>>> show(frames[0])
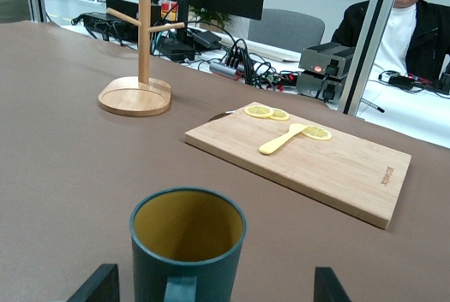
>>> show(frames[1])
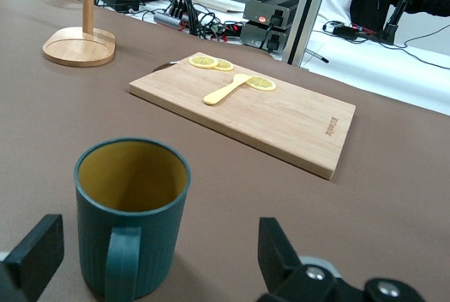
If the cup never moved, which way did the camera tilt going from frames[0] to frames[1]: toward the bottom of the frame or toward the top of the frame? Toward the bottom of the frame.
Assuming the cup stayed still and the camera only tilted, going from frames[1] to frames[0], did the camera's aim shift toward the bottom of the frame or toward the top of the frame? Toward the top of the frame.
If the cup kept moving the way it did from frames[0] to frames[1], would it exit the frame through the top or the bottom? The top.
